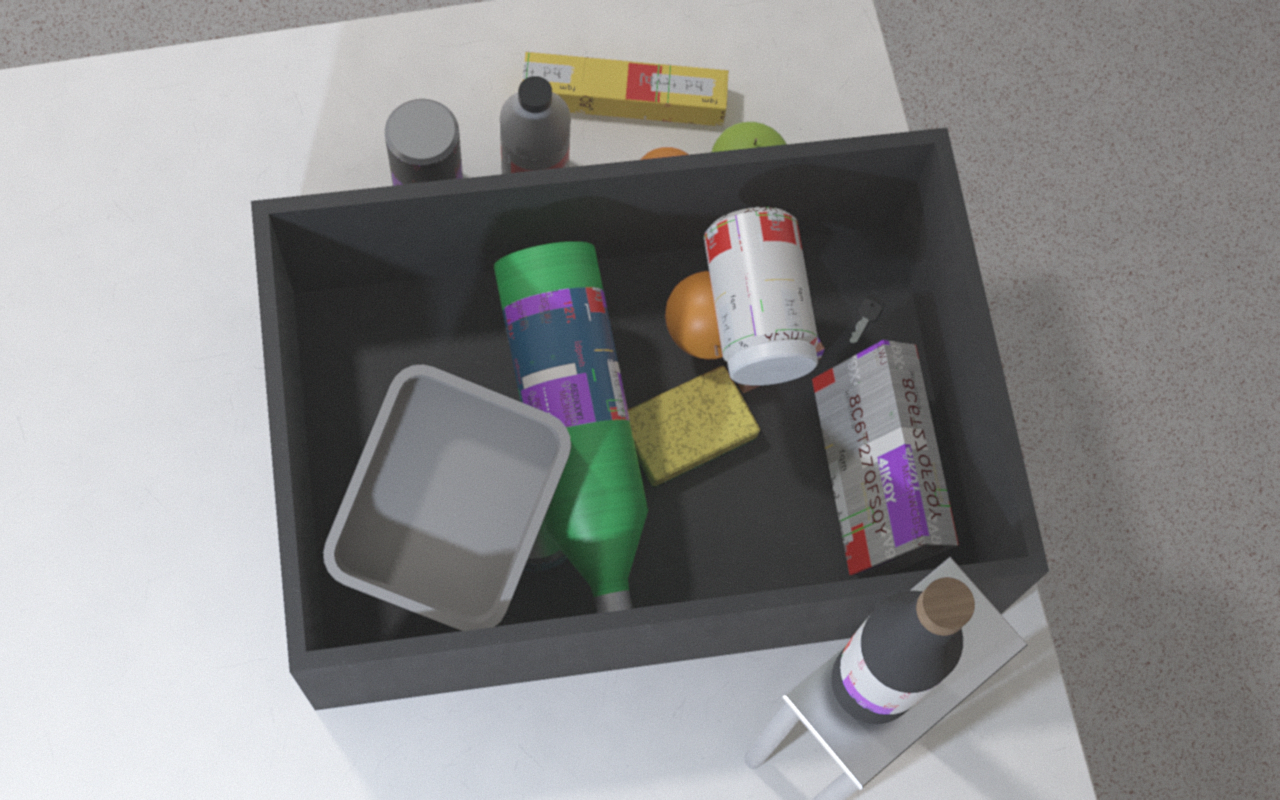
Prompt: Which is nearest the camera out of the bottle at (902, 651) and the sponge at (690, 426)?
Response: Looks like the bottle.

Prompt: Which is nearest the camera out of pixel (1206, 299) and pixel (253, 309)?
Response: Looks like pixel (253, 309).

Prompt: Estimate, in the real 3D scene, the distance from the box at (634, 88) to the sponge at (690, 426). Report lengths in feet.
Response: Approximately 1 ft.

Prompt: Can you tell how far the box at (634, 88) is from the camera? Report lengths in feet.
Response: It's 6 ft away.

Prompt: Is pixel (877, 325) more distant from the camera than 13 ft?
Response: no

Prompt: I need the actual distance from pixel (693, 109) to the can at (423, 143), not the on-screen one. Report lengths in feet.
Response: Looks like 1 ft.

